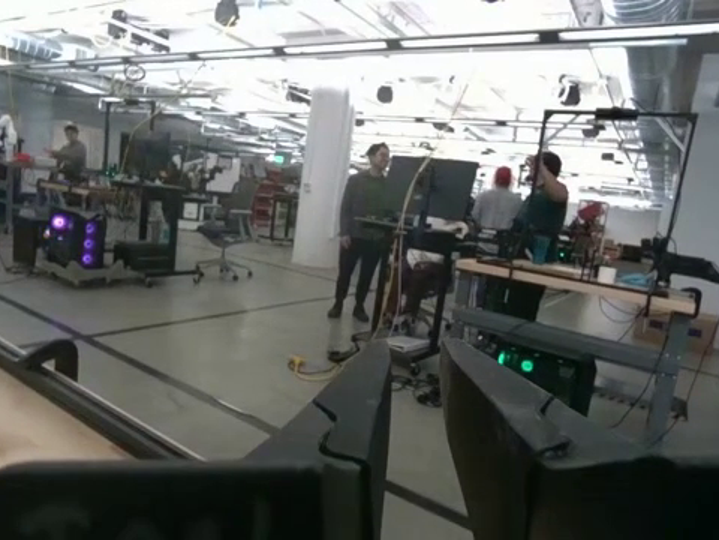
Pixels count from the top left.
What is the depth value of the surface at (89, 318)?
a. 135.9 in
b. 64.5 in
a.
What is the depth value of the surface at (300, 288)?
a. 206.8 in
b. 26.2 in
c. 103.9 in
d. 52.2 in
a.
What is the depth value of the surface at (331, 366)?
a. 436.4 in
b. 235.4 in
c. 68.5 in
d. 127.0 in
d.
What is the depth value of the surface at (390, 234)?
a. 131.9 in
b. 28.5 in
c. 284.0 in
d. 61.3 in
a.
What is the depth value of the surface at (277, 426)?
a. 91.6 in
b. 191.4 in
a.
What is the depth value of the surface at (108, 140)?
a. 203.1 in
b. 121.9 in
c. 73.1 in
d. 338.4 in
a.
